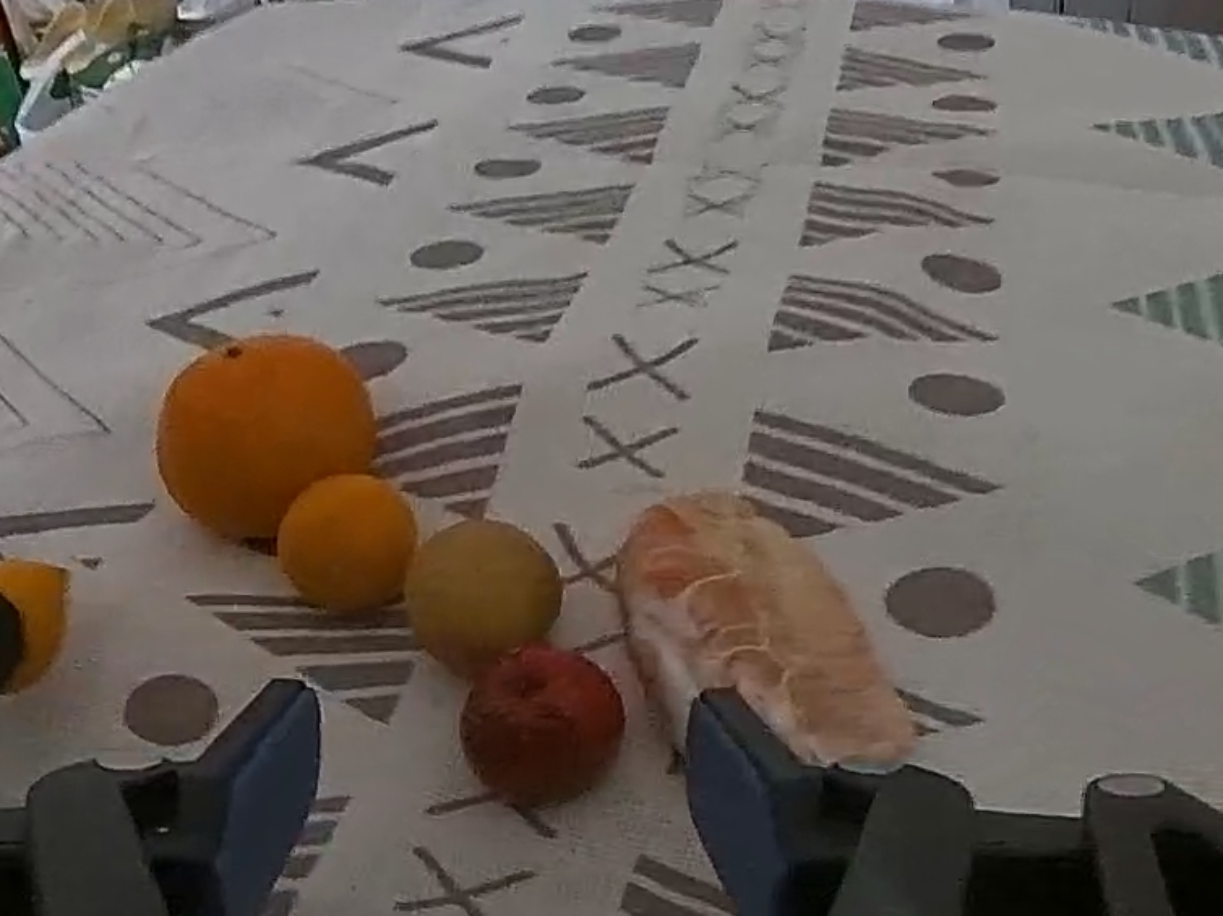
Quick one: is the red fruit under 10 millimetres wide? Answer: No
